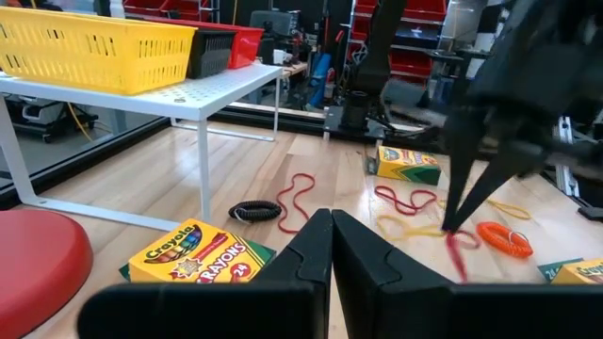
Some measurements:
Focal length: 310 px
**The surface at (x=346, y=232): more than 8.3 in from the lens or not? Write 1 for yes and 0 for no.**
0

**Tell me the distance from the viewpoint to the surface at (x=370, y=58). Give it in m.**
0.540 m

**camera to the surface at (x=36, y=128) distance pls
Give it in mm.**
2234 mm

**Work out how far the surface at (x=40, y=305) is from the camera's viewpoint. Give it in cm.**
21.0 cm

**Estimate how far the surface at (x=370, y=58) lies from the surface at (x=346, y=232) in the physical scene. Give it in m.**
0.515 m

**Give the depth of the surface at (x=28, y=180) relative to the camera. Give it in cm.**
33.0 cm

